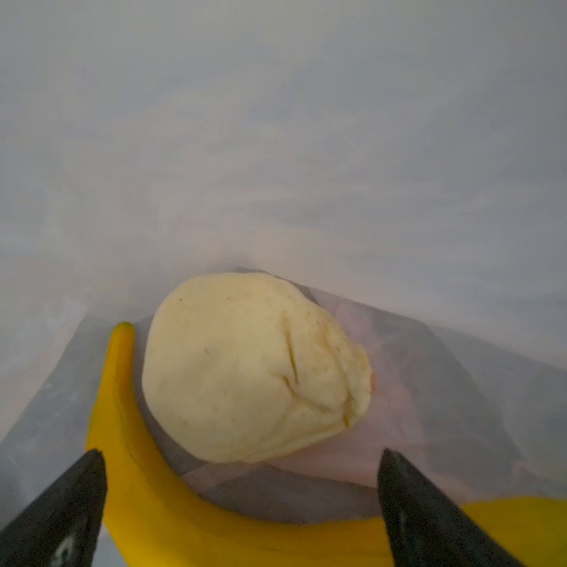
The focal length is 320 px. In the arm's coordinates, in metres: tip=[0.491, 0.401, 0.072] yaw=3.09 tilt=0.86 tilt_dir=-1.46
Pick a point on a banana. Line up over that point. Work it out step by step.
Banana: at (167, 528)
Going straight down, the gripper lands at: (259, 451)
Gap right in the image ~ -0.035 m
Gap up in the image ~ -0.025 m
Image right, in the arm's axes = (cos(yaw), sin(yaw)) = (cos(3.09), sin(3.09)) = (-0.999, 0.052)
Image up, in the arm's axes = (-sin(yaw), cos(yaw)) = (-0.052, -0.999)
Move = gap right * image right + gap up * image up = -0.035 * (-0.999, 0.052) + (-0.025) * (-0.052, -0.999) = (0.036, 0.023) m
New position = tip + move = (0.491, 0.401) + (0.036, 0.023) = (0.527, 0.424) m
Length of the move = sqrt(0.036**2 + 0.023**2) = 0.043 m
Already lined up (within 0.02 m)? 0.043 >= 0.02, so no
